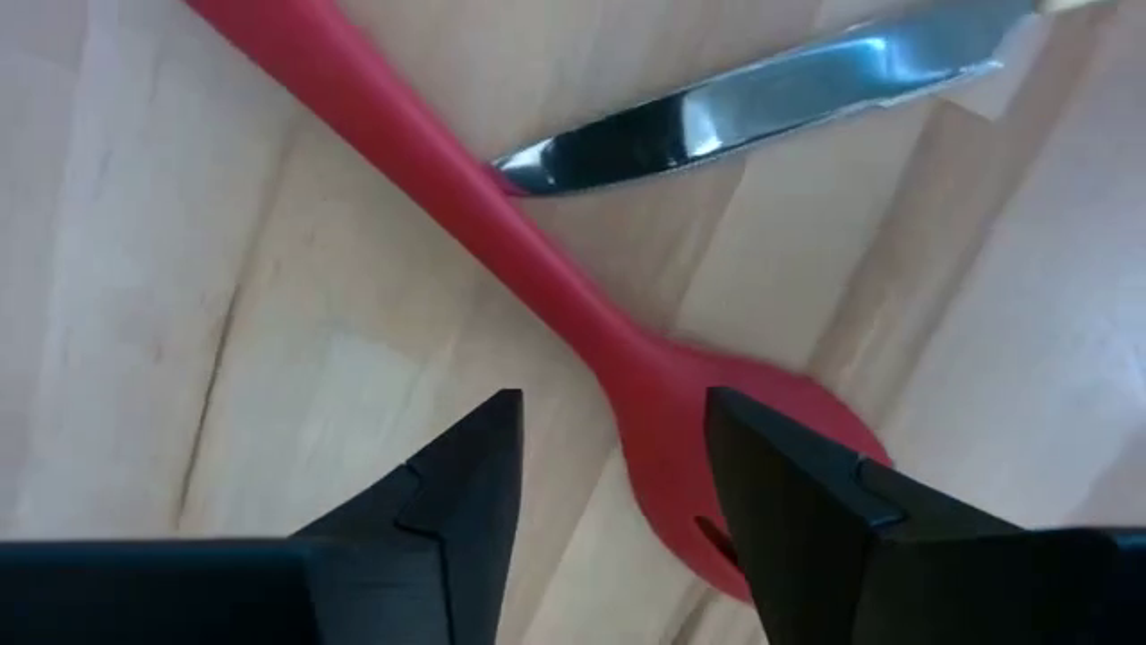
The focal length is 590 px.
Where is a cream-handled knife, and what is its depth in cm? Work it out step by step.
Position in the image: (892, 60)
Edge pixels: (785, 52), (807, 126)
Span in the image = sqrt((807 - 785)^2 + (126 - 52)^2) = 77 px
Real span ≈ 1.5 cm
Depth = focal length * real span / span in the image = 590 * 1.5 / 77 = 11.5 cm
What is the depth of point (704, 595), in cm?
14.9
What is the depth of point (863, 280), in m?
0.127
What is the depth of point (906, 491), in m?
0.068
